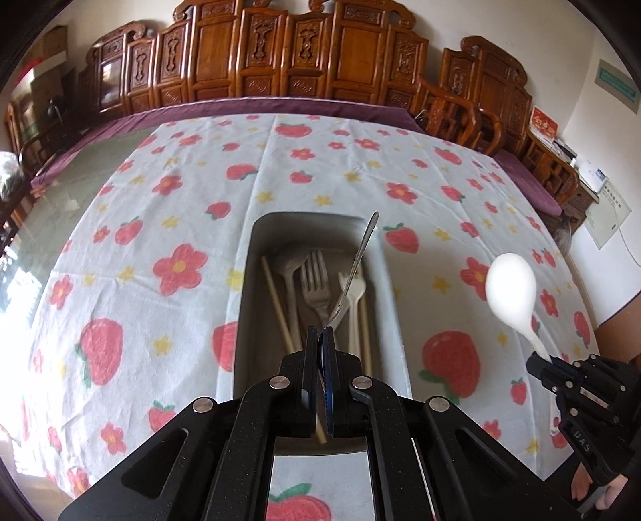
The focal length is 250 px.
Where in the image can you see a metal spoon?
[355, 265]

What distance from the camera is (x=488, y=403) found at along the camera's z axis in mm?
194

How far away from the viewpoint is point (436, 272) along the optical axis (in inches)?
11.30

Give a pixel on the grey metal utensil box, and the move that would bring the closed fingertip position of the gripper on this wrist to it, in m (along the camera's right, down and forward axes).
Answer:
(244, 305), offset (-0.060, -0.009, 0.060)

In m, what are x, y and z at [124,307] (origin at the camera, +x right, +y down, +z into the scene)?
(-0.219, 0.038, 0.210)

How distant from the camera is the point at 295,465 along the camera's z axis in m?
0.16

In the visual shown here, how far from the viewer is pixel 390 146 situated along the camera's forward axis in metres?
0.48

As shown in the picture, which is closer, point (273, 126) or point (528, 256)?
point (528, 256)

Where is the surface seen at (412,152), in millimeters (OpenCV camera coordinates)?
(207, -271, 478)

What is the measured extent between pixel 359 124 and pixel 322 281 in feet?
1.60

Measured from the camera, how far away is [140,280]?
0.23 meters

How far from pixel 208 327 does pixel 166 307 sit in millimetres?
56

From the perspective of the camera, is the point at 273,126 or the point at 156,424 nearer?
the point at 156,424

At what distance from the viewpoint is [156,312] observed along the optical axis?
0.21 meters

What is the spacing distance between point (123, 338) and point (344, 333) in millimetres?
232

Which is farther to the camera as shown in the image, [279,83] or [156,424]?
[279,83]

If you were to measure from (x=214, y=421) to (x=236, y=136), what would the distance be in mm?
517

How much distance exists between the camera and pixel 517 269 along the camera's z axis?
0.474ft

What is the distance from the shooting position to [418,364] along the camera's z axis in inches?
8.58
